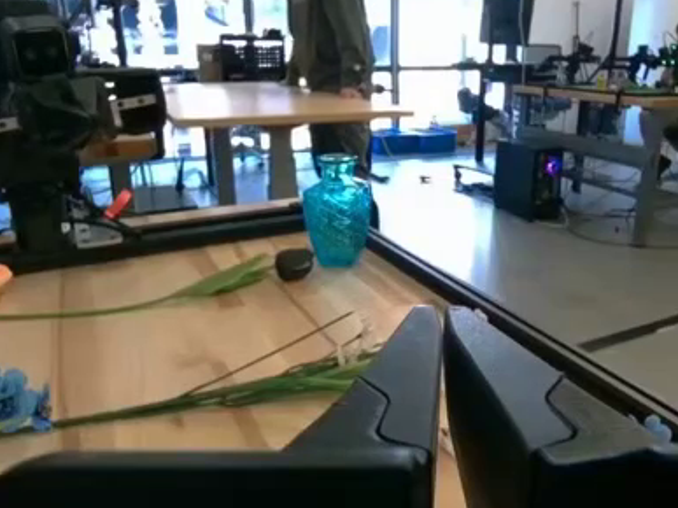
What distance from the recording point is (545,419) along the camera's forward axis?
0.206 ft

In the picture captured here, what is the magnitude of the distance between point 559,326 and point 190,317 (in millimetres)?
2019

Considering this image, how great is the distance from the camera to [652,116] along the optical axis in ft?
9.709

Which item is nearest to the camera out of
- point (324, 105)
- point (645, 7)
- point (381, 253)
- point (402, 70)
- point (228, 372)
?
point (228, 372)

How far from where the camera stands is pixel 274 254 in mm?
729

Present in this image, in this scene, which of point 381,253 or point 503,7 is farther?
point 503,7

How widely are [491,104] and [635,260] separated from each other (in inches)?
90.14

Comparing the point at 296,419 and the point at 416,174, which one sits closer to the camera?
the point at 296,419

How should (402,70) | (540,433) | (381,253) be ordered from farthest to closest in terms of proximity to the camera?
(402,70), (381,253), (540,433)

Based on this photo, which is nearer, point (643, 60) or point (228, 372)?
point (228, 372)

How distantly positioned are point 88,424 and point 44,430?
0.027 meters

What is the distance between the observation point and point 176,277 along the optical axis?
672mm

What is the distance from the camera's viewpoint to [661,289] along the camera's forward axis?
2.554m

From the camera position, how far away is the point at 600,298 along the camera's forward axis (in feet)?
8.165

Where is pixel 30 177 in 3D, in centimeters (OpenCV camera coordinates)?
(-33.3, -8.3, 65.4)

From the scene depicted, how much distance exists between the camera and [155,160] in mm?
1789

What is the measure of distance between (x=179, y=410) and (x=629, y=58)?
4.134 m

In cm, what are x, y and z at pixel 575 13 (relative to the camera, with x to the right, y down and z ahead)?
(178.1, -181.8, 408.5)

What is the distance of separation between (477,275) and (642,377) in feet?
3.460

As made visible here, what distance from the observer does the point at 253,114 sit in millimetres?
1689

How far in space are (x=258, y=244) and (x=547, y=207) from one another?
125.61 inches

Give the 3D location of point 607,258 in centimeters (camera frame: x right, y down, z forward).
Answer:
(144.4, 2.4, 294.7)

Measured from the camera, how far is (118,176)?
5.964 feet
